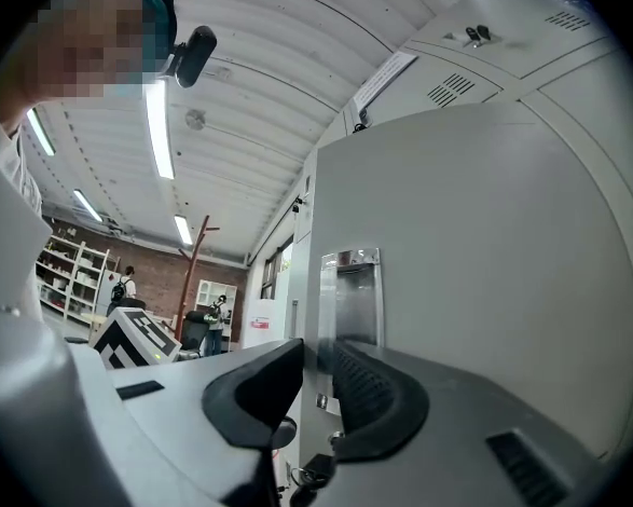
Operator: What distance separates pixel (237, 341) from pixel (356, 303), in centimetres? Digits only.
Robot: 474.3
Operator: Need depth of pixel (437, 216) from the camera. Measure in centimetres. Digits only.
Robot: 10.1
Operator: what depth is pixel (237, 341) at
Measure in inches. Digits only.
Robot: 146.0
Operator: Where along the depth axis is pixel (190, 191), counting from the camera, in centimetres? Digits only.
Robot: 217.7
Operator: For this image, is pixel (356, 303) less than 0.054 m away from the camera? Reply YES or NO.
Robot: NO
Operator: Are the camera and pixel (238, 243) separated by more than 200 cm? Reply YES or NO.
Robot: YES
